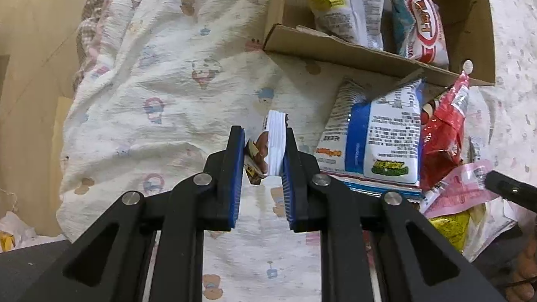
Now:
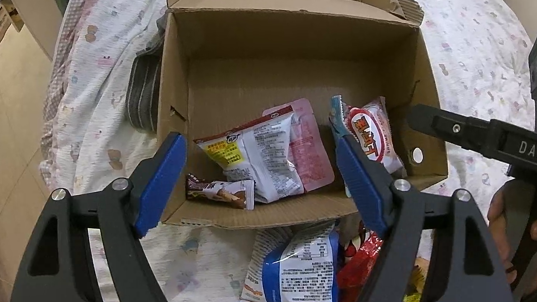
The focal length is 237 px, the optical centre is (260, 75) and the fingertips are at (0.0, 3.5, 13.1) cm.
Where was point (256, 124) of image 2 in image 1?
out of view
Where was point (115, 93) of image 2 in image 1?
out of view
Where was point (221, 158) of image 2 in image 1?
[324, 2]
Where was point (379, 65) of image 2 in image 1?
out of view
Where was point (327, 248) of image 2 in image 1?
[415, 99]
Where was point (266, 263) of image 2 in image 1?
[355, 110]
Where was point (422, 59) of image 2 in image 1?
out of view
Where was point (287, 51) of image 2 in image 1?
out of view
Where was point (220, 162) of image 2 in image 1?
[316, 8]
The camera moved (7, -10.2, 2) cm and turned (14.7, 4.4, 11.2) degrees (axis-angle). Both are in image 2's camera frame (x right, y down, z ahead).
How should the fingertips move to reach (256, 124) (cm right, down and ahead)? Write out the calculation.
Match in image 1: out of view, so can't triangulate
Depth by eye ≈ 22.1 cm
Right of the camera = (x - centre x) * depth / focal length = (256 - 260) * 22.1 / 237 = -0.4 cm
Down from the camera = (y - centre y) * depth / focal length = (124 - 75) * 22.1 / 237 = 4.6 cm
Offset = (right, down, depth) - fingertips = (-0.4, 4.6, 22.1) - (0.0, 3.5, 13.1) = (-0.4, 1.1, 9.0) cm
Would closing now pinch that exact spot? no
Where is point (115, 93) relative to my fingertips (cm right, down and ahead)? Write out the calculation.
Match in image 1: out of view, so can't triangulate
Depth by eye ≈ 28.8 cm
Right of the camera ≈ -20.4 cm
Down from the camera ≈ 2.6 cm
Offset = (right, down, depth) - fingertips = (-20.4, 2.6, 28.8) - (0.0, 3.5, 13.1) = (-20.4, -0.9, 15.7) cm
Would closing now pinch that exact spot? no
